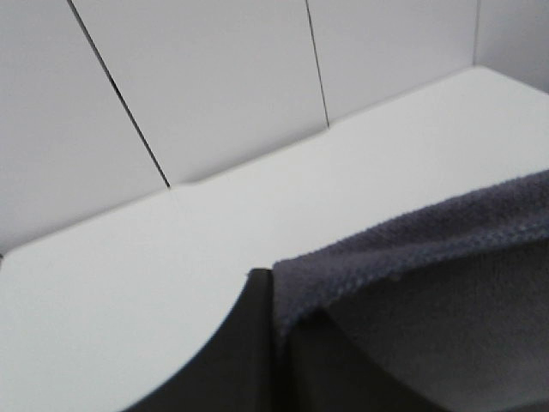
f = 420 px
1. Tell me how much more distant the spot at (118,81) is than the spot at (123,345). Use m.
0.144
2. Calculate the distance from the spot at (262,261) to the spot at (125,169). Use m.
0.399
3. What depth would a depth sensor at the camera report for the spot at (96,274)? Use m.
0.830
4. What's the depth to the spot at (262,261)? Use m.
0.750
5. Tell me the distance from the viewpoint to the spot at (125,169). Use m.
0.941
